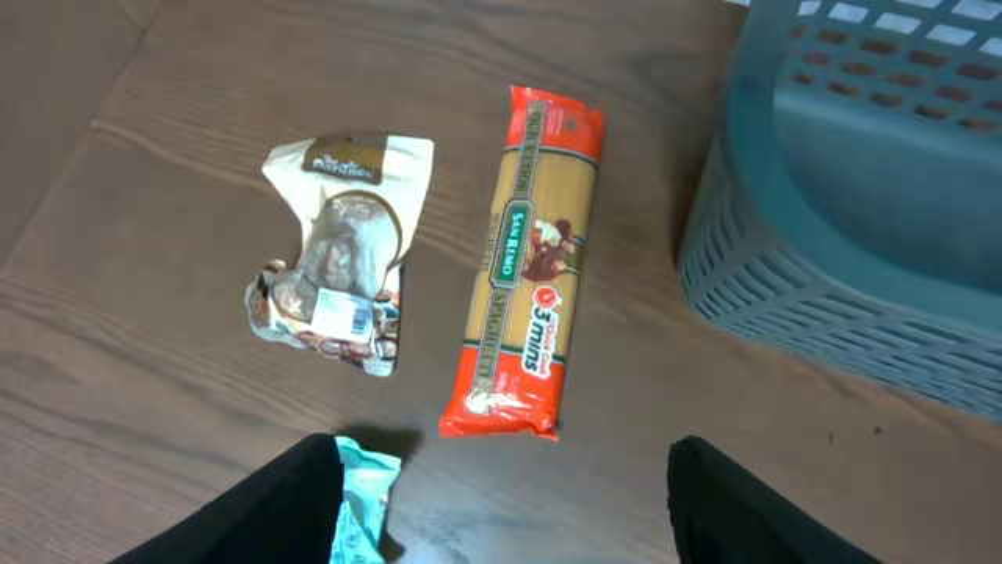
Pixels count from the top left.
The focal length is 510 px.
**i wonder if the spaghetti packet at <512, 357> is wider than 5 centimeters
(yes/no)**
Yes.

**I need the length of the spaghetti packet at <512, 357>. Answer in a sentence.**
That's around 30.4 centimeters.

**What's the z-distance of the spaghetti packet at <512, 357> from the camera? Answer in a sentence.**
Its depth is about 41.2 centimeters.

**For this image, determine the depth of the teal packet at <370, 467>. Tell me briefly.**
38.8 centimeters.

